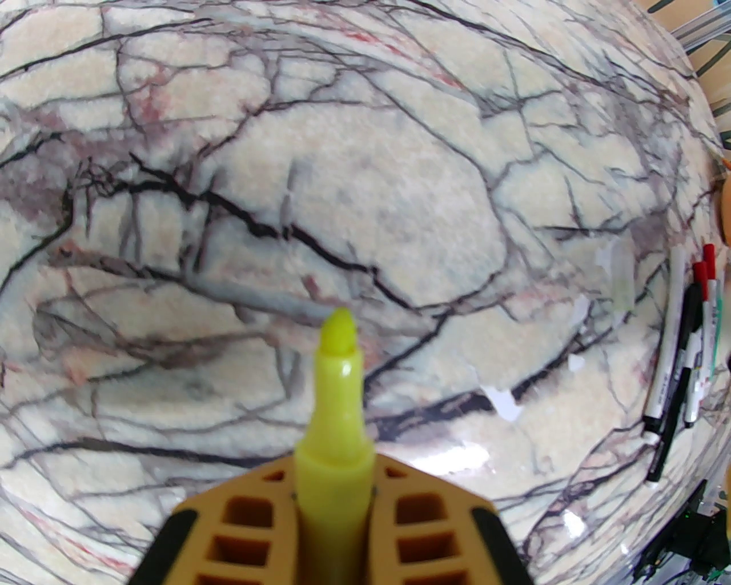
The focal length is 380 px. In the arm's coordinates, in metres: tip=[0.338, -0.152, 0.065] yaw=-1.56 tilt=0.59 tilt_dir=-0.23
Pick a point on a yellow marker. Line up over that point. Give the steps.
Yellow marker: at (336, 400)
Spot straight below the gripper: (312, 456)
Gap right in the picture: about -0.002 m
Gap up in the picture: about 0.024 m
Picture right, in the arm's axes = (cos(yaw), sin(yaw)) = (cos(-1.56), sin(-1.56)) = (0.011, -1.000)
Picture up, in the arm's axes = (-sin(yaw), cos(yaw)) = (1.000, 0.011)
Move = gap right * picture right + gap up * picture up = -0.002 * (0.011, -1.000) + 0.024 * (1.000, 0.011) = (0.024, 0.002) m
Target = tip + move = (0.338, -0.152) + (0.024, 0.002) = (0.362, -0.150) m
Distance to move = sqrt(0.024^2 + 0.002^2) = 0.024 m
Lined up before moving (within 0.02 m)? 0.024 >= 0.02, so no
